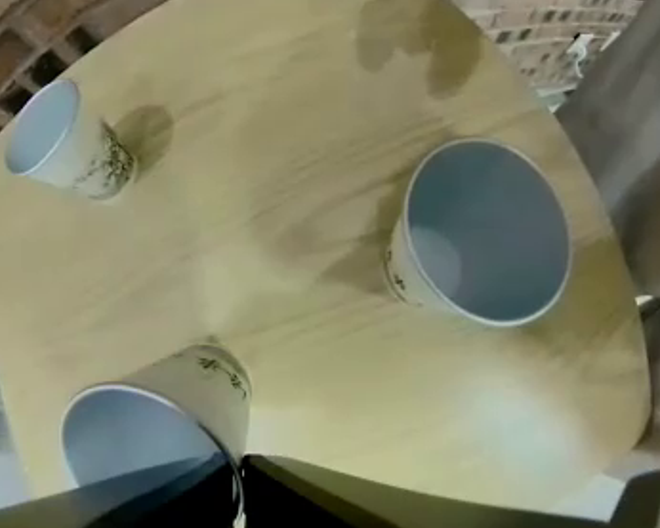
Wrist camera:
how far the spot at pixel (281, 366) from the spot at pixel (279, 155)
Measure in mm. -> 151 millimeters
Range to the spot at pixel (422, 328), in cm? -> 18.8 centimeters
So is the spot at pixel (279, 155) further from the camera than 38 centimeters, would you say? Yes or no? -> no
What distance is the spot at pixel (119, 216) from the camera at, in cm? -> 19.7 centimeters
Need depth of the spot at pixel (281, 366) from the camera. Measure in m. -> 0.179 meters
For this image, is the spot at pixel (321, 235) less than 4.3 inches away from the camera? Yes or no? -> no
